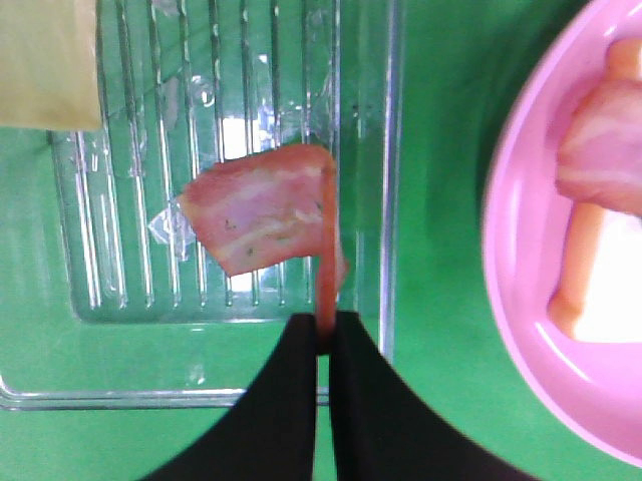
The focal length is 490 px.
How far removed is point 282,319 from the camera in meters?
0.209

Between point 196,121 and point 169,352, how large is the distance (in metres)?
0.100

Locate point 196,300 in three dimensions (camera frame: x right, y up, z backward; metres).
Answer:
(-0.051, -0.034, -0.207)

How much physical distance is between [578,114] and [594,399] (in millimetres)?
117

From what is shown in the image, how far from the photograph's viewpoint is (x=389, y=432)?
0.070 metres

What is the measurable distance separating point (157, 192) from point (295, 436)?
0.478ft

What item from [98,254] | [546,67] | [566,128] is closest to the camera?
[546,67]

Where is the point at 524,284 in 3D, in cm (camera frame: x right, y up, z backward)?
(8.2, -2.6, -20.0)

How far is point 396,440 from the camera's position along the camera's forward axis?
2.68 inches

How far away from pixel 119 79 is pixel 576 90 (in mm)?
165

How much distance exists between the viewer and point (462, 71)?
18.4cm

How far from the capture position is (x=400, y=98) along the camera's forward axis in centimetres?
18.7

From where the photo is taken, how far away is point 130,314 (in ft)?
0.685

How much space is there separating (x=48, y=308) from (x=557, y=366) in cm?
21.0

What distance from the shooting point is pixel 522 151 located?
0.177 m

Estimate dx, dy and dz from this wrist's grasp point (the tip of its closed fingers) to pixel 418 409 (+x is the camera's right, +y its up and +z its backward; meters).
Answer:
(0.016, 0.002, 0.044)

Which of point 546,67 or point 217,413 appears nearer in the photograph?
point 546,67

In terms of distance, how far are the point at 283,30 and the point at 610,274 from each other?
0.487 ft

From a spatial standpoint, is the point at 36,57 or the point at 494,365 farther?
the point at 494,365

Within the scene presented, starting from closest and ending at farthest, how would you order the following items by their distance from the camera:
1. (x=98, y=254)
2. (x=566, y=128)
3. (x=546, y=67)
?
(x=546, y=67) < (x=566, y=128) < (x=98, y=254)

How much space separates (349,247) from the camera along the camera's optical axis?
0.202 meters

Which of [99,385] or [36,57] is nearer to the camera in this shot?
[36,57]

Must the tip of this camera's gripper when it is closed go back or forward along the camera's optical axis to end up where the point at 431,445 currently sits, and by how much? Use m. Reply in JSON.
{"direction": "back", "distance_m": 0.054}

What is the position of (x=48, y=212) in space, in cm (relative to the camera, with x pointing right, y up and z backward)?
(-10.7, 0.2, -19.9)

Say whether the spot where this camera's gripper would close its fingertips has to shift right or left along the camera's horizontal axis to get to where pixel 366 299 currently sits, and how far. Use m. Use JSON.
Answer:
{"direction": "right", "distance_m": 0.020}

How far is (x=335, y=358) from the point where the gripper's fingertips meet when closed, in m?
0.023

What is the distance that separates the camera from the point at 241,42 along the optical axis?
18.2cm
